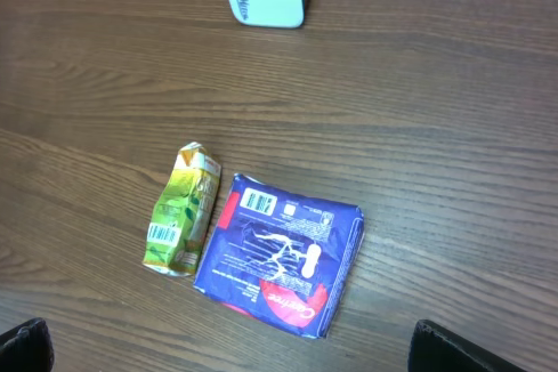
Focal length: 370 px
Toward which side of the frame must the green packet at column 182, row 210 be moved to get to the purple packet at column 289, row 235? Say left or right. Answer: Right.
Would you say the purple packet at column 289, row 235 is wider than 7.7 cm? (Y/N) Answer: Y.
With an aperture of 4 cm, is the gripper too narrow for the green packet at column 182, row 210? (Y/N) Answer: Y.
